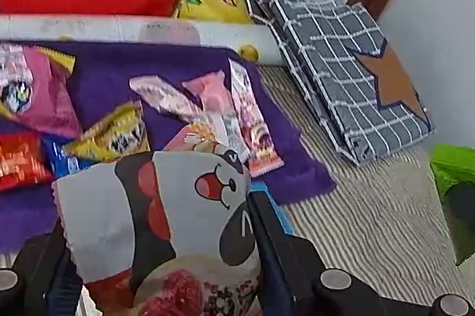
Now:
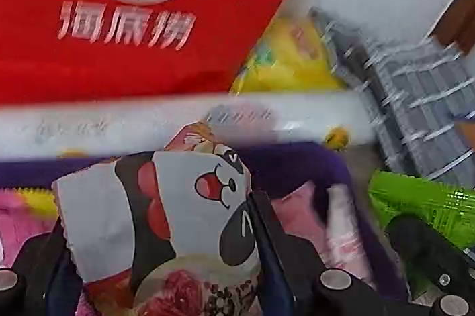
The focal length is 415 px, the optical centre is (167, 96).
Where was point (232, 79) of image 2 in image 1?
[170, 9]
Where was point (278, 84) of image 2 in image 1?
[205, 16]
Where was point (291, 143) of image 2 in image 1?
[211, 47]
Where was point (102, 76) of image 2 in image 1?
[83, 2]
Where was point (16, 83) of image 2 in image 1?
[28, 6]
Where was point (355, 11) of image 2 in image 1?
out of view
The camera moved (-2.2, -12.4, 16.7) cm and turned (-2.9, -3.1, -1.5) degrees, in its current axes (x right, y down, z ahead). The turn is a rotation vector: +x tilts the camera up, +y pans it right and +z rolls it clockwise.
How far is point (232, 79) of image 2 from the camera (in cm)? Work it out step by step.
In image 1: (170, 9)
Lens distortion: small
Without the rotation = (170, 9) rotated by (2.9, 3.1, 1.5) degrees = (195, -13)
Disparity in y = -13 − 79 = -92 px
Pixels from centre = -13 − 96 = -109 px
Depth = (focal length × move down − pixels from centre × move ahead) ÷ disparity = (415 × (-12.4) − (-109) × 16.7) ÷ (-92) = (-5146 − (-1820.3)) ÷ (-92) = -3325.7 ÷ (-92) = 36.1 cm
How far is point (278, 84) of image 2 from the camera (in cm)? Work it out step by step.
In image 1: (205, 16)
Lens distortion: small
Without the rotation = (205, 16) rotated by (2.9, 3.1, 1.5) degrees = (231, -5)
Disparity in y = -5 − 84 = -89 px
Pixels from centre = -5 − 96 = -101 px
Depth = (focal length × move down − pixels from centre × move ahead) ÷ disparity = (415 × (-12.4) − (-101) × 16.7) ÷ (-89) = (-5146 − (-1686.7)) ÷ (-89) = -3459.3 ÷ (-89) = 38.9 cm
